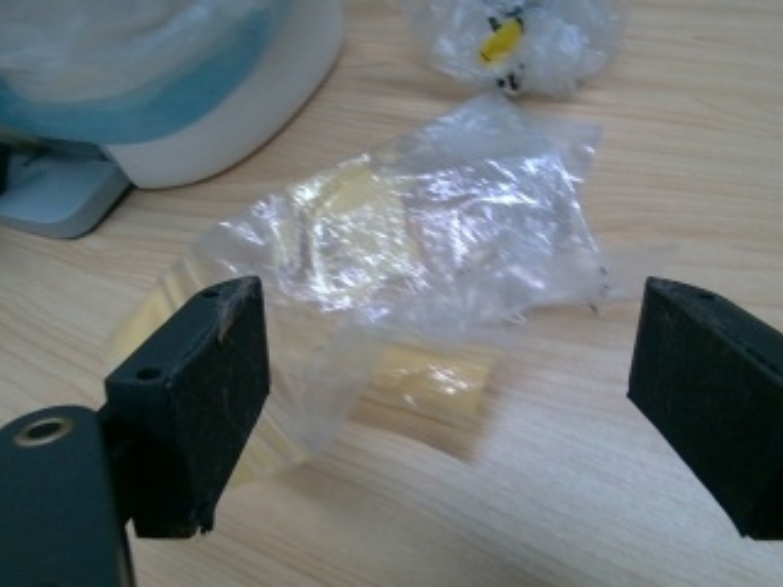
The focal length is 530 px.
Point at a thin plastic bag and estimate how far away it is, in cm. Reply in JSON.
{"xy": [522, 45], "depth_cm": 22.9}
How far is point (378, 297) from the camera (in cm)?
19.0
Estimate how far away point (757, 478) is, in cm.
7.0
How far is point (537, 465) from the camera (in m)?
0.148
